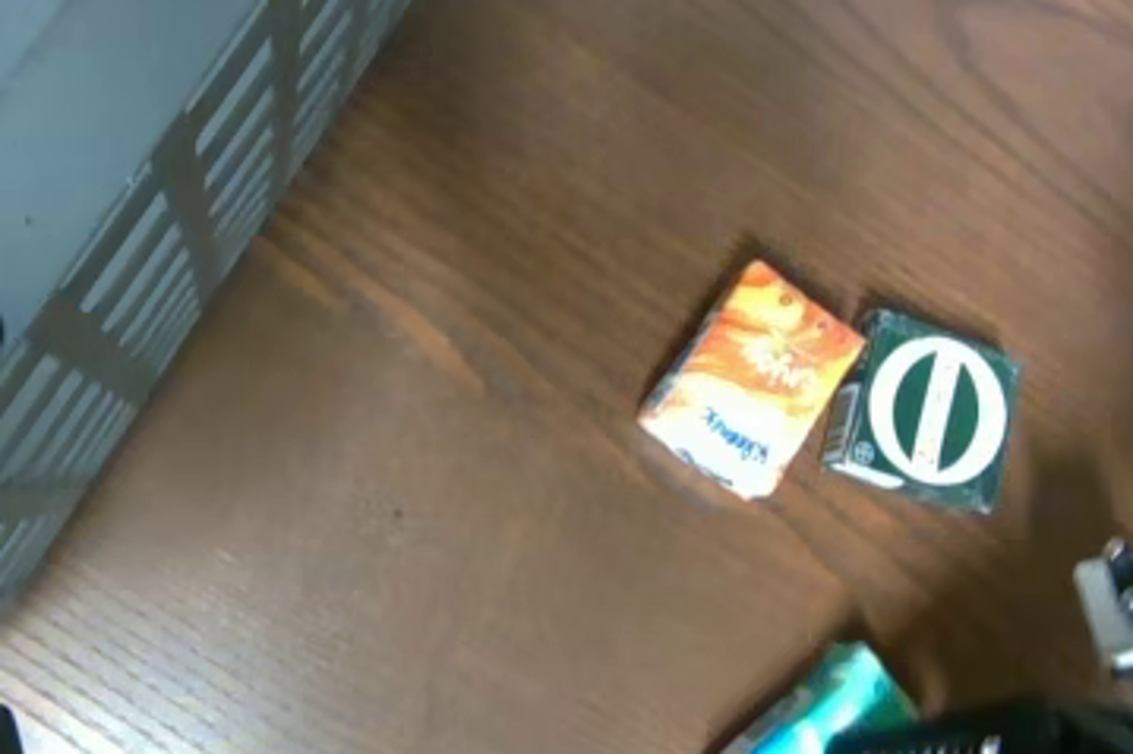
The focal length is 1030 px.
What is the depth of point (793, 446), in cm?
37.2
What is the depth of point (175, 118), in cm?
18.0
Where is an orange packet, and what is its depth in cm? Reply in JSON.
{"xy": [752, 380], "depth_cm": 37.1}
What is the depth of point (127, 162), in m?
0.176
